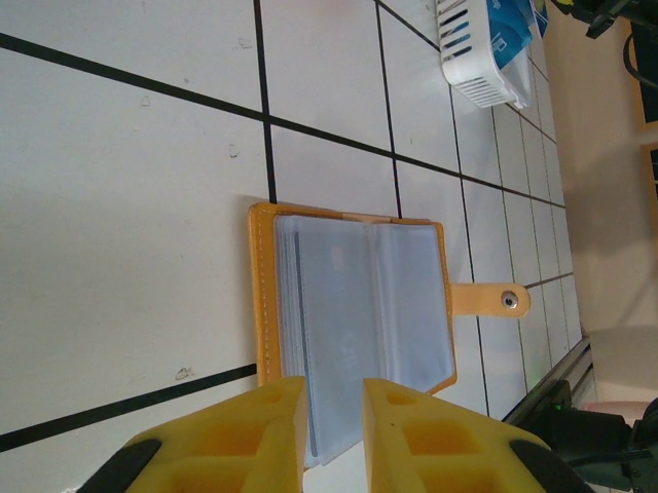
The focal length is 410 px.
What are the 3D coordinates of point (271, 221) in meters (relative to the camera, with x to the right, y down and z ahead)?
(-0.021, -0.010, 0.154)

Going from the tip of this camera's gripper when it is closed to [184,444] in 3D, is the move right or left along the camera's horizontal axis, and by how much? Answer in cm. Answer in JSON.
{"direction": "left", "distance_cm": 2.4}

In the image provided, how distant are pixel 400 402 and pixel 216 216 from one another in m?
0.097

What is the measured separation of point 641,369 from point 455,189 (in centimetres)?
53.0

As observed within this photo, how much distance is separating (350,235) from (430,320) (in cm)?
8.7

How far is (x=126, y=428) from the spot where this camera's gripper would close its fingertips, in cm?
6.5

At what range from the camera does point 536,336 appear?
42.8 centimetres

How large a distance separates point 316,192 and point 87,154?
0.317 ft

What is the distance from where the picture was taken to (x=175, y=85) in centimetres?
13.9

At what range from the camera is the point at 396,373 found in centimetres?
20.7

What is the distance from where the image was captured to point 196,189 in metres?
0.142

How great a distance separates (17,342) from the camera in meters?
0.099

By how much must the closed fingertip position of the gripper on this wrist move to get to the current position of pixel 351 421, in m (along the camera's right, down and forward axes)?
(0.009, 0.038, 0.075)

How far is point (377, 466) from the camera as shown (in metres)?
0.066

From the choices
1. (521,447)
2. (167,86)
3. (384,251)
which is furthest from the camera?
(384,251)

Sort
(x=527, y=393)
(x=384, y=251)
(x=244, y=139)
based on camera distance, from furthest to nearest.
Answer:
(x=527, y=393)
(x=384, y=251)
(x=244, y=139)

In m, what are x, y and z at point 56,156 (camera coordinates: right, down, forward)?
(-0.074, -0.025, 0.110)

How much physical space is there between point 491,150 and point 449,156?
10.1 cm

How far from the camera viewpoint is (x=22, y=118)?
10.5cm

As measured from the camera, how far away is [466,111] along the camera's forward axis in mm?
346

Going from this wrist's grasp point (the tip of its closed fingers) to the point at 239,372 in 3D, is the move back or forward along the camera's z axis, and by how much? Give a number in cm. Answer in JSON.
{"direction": "forward", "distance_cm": 5.2}

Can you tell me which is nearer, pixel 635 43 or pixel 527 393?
pixel 527 393

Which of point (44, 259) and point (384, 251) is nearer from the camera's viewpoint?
point (44, 259)

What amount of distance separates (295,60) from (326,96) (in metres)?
0.023

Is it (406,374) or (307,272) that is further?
(406,374)

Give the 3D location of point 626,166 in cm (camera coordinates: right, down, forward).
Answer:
(45.6, -12.5, 61.3)

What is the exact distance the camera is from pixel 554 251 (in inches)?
21.12
